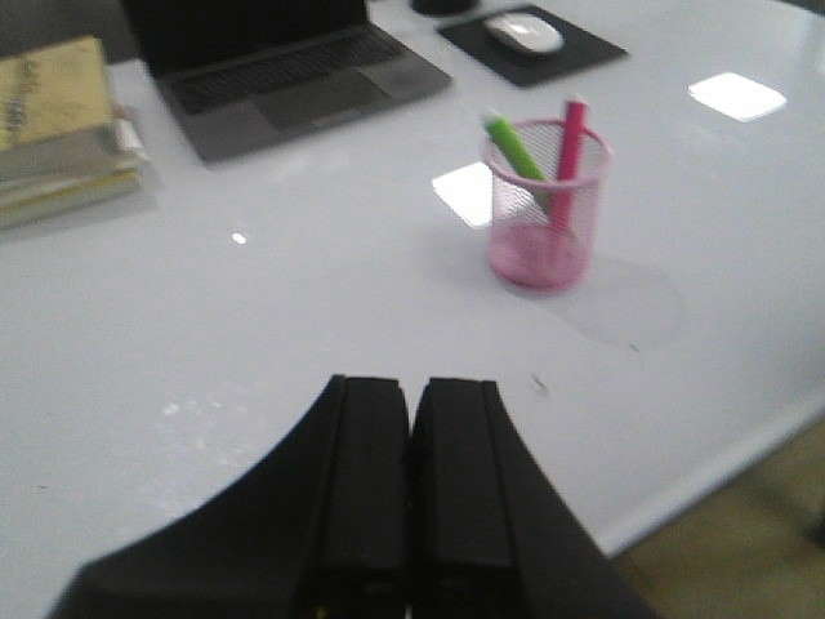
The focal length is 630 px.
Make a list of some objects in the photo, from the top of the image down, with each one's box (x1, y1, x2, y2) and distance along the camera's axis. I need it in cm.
1. laptop: [121, 0, 450, 161], 76.2 cm
2. black mouse pad: [438, 5, 626, 88], 79.1 cm
3. white computer mouse: [483, 13, 565, 54], 78.5 cm
4. book: [0, 36, 121, 181], 58.4 cm
5. pink marker: [553, 95, 588, 230], 45.4 cm
6. green marker: [482, 111, 547, 181], 44.7 cm
7. pink mesh pen holder: [483, 120, 612, 291], 44.6 cm
8. book: [0, 168, 141, 228], 58.4 cm

